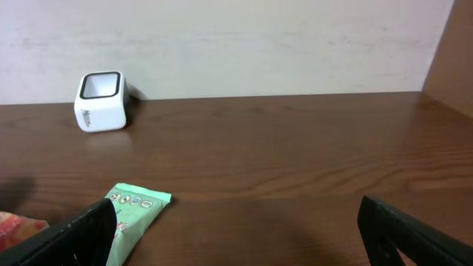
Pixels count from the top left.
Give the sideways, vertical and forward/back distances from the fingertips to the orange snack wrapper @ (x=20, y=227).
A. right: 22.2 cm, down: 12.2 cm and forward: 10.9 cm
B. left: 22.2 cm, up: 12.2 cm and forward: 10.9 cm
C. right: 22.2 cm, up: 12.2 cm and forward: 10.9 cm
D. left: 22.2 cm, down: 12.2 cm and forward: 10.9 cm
D.
